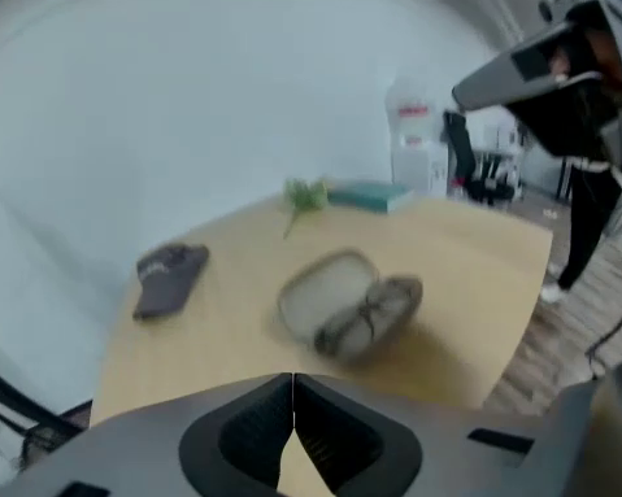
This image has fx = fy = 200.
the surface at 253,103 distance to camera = 0.878 meters
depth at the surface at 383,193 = 0.655 meters
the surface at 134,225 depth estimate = 0.730 meters
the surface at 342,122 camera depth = 1.170 meters
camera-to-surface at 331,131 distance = 1.155 meters
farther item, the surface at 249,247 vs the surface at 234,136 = The surface at 234,136
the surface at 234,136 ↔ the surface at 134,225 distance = 0.641 meters
